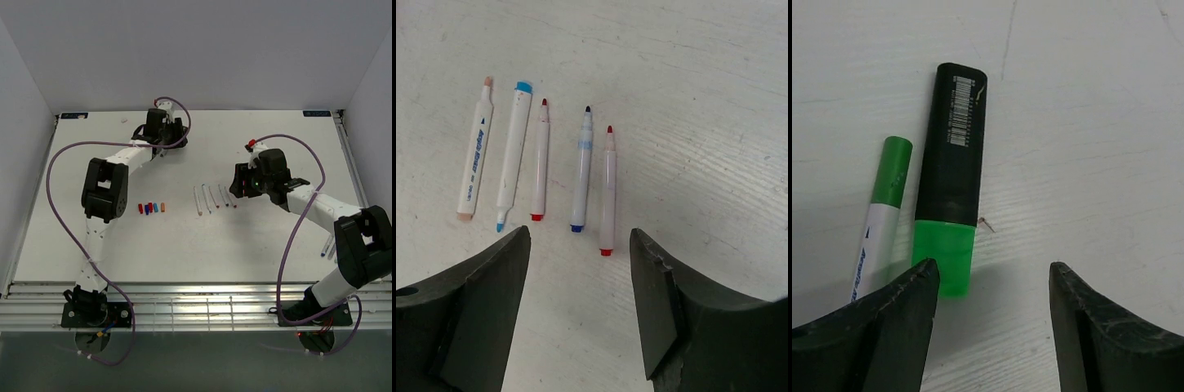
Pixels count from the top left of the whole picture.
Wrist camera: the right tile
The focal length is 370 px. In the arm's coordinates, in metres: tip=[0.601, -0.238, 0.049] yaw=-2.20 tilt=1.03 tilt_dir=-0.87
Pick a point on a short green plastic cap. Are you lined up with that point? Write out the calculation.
Short green plastic cap: pixel (944, 258)
Where the gripper would land, going straight down: (972, 269)
Error right in the picture ≈ -0.017 m
Error up in the picture ≈ 0.005 m
Picture right, in the arm's axes = (cos(yaw), sin(yaw)) = (cos(-2.20), sin(-2.20)) = (-0.589, -0.808)
Picture up, in the arm's axes = (-sin(yaw), cos(yaw)) = (0.808, -0.589)
Move = error right × picture right + error up × picture up = -0.017 × (-0.589, -0.808) + 0.005 × (0.808, -0.589) = (0.014, 0.011) m
New position = tip + move = (0.601, -0.238) + (0.014, 0.011) = (0.615, -0.227) m
Distance to move = √(0.014² + 0.011²) = 0.018 m
Lined up (within 0.02 m)? 0.018 < 0.02, so yes
